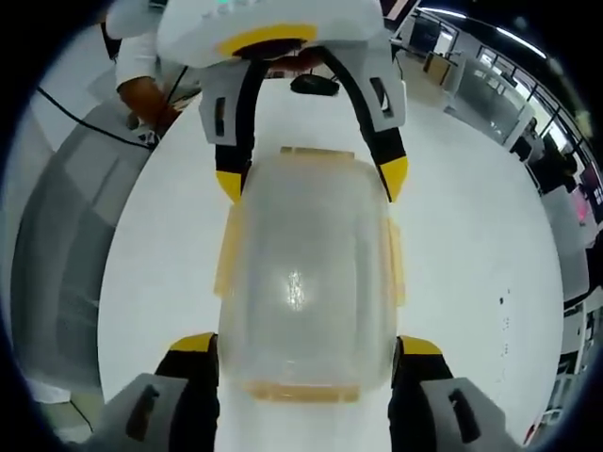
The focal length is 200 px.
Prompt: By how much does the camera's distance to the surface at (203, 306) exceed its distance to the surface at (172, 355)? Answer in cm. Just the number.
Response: 10.7

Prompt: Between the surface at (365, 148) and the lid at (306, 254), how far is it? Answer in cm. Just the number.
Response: 22.5

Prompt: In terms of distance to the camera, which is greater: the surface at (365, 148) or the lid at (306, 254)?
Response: surface at (365, 148)

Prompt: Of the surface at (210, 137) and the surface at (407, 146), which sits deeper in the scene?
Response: surface at (407, 146)

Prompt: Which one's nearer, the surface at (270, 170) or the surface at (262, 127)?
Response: surface at (270, 170)

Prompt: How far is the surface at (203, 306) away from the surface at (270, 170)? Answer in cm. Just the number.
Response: 14.5

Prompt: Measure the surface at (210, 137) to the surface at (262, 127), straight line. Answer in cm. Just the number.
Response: 19.4

